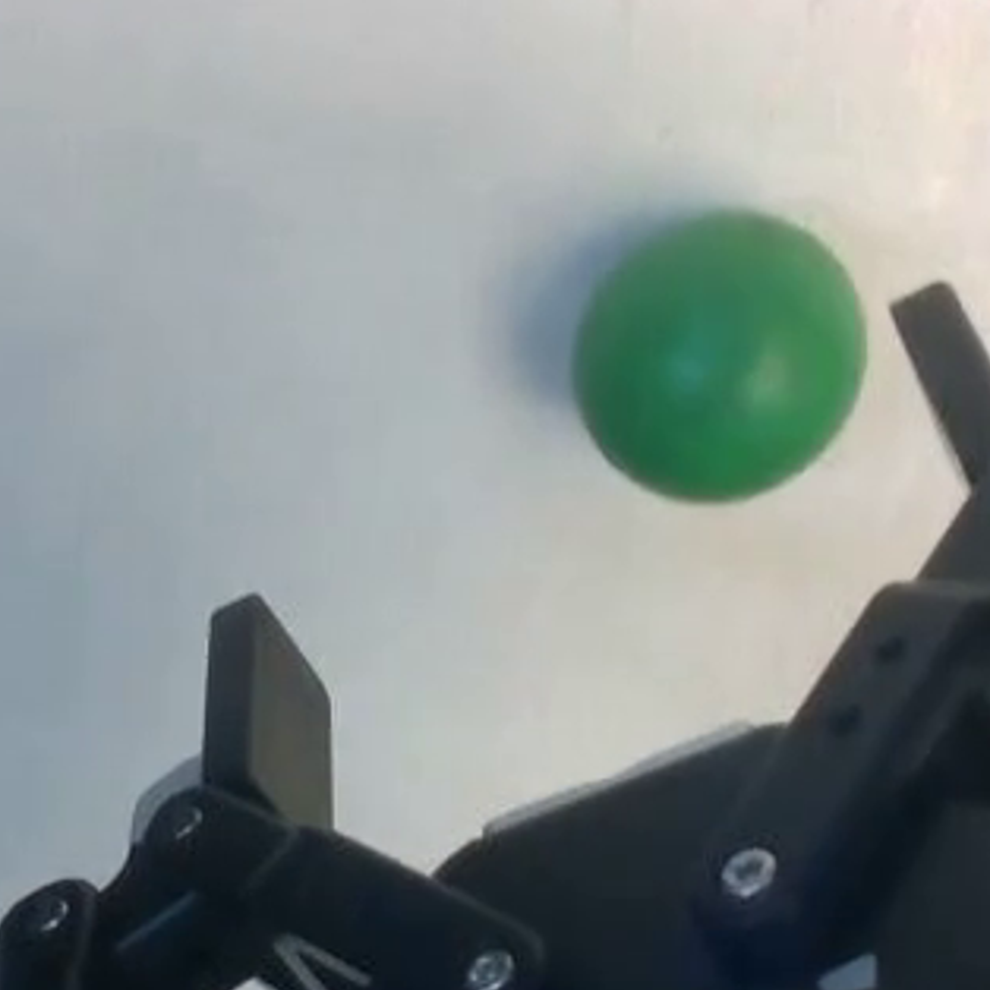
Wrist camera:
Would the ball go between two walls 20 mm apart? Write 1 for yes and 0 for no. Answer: 0
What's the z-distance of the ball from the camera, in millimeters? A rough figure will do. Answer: About 276 mm.
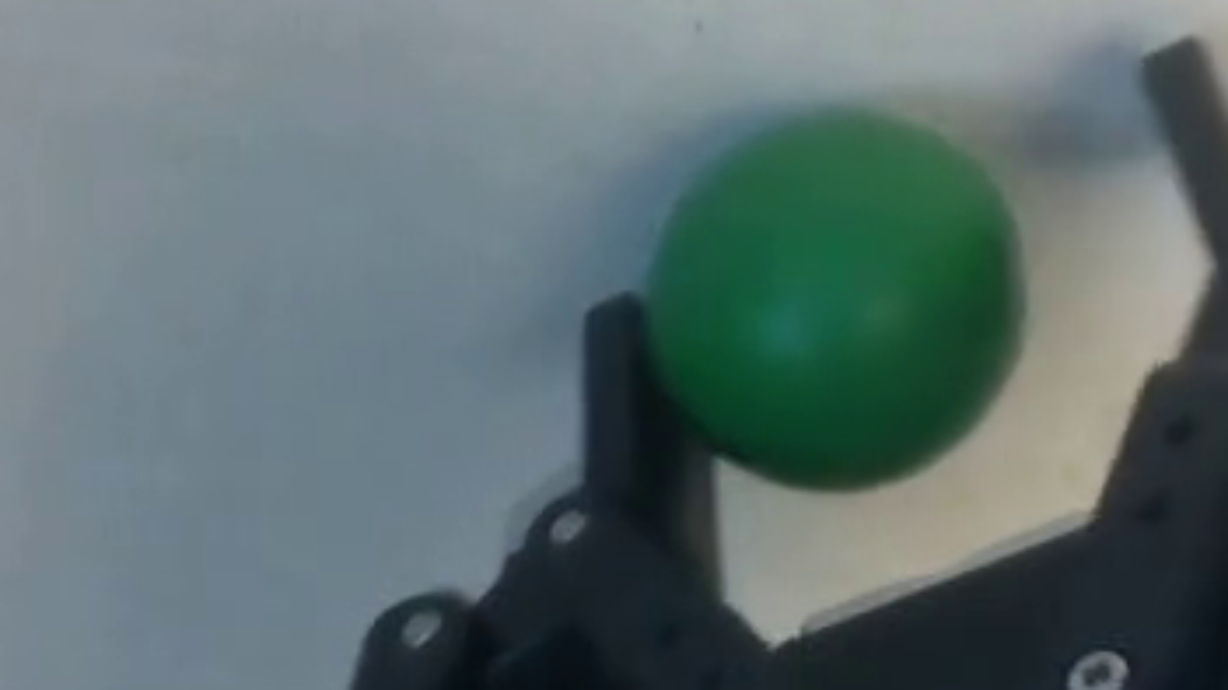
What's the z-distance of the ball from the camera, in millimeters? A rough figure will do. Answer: About 220 mm.
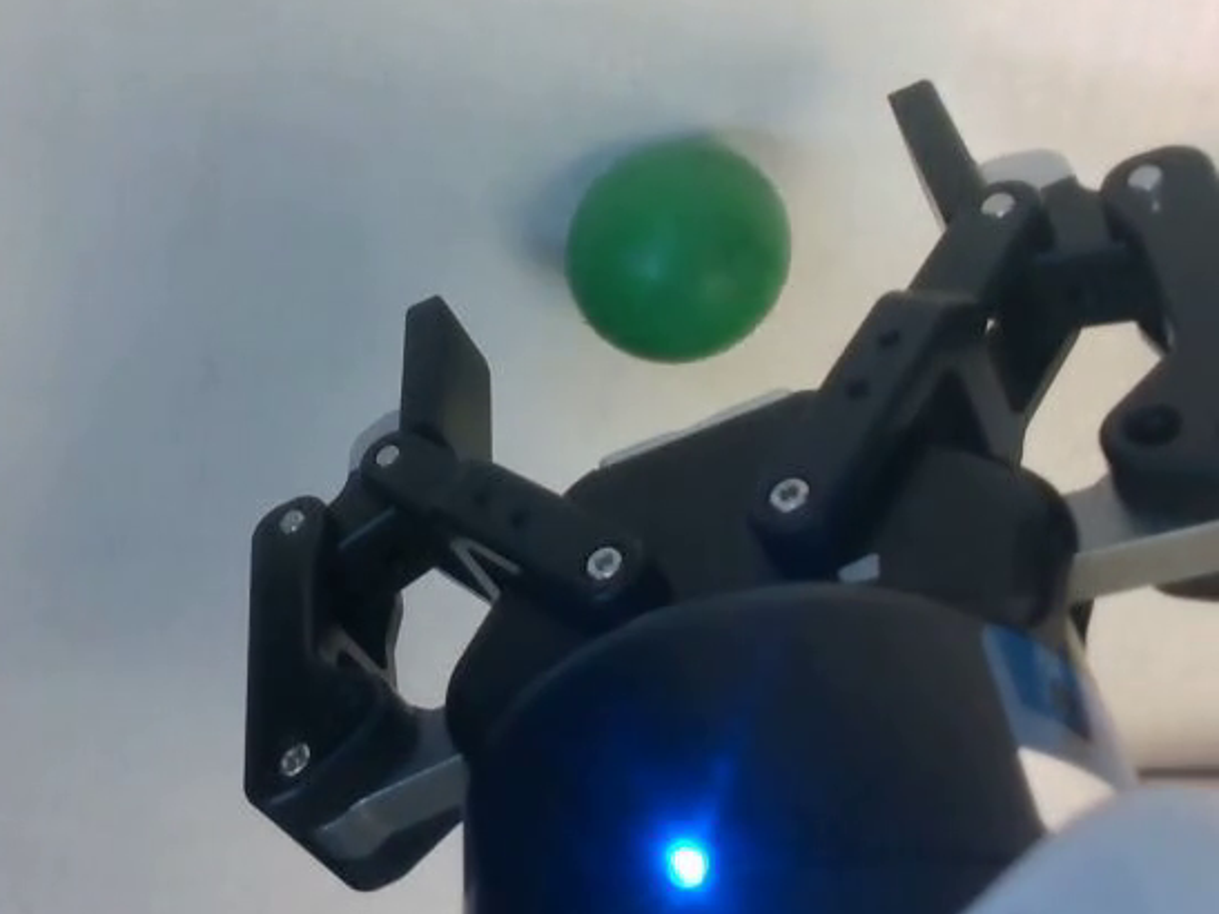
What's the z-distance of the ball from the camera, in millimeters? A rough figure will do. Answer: About 247 mm.
